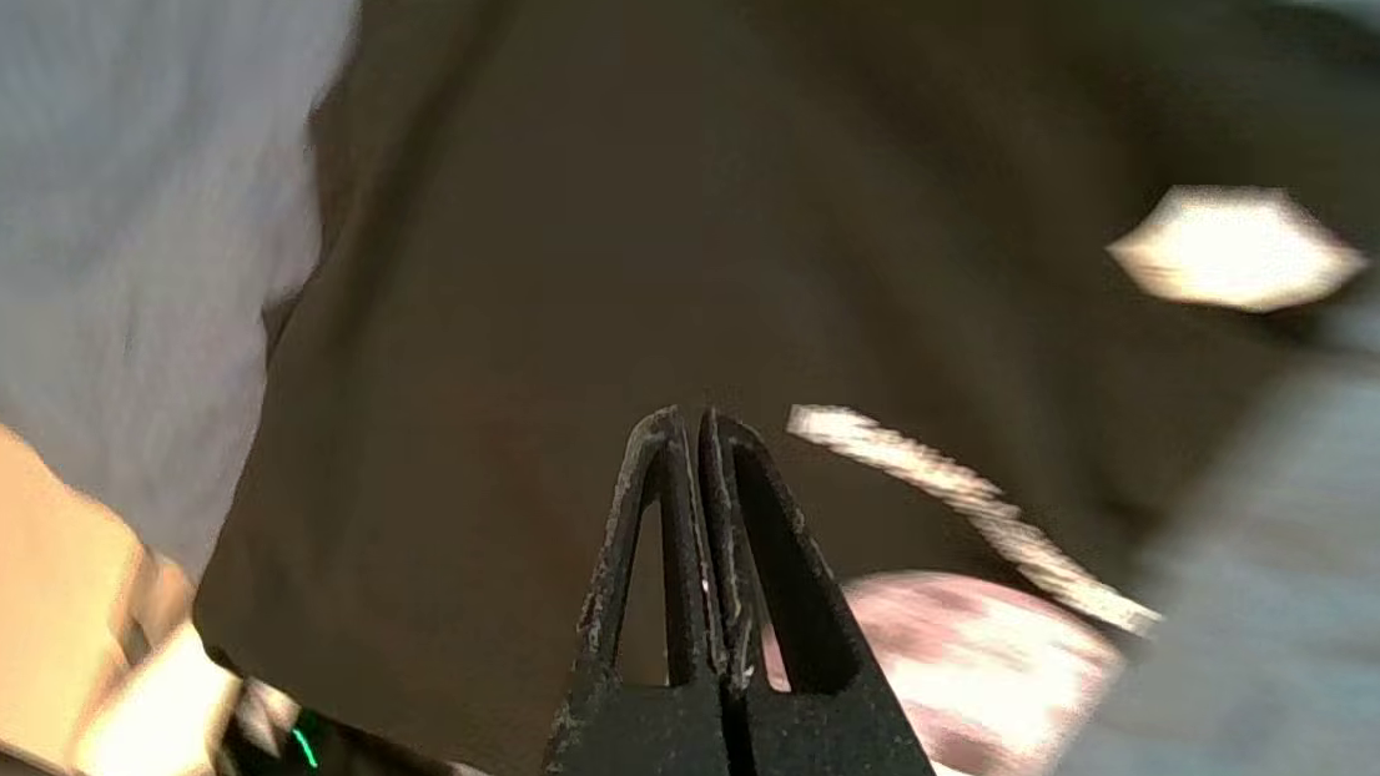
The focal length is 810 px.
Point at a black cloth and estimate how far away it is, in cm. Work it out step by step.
Position in the image: (753, 198)
Endpoints: (268, 385), (1268, 385)
Size in the image = 1268 - 268 = 1000 px
Physical size ≈ 29.3 cm
Distance from the camera = focal length × physical size / size in the image = 810 × 29.3 / 1000 = 23.7 cm
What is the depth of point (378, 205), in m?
0.239
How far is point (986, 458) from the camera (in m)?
0.224
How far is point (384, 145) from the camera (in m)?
0.235
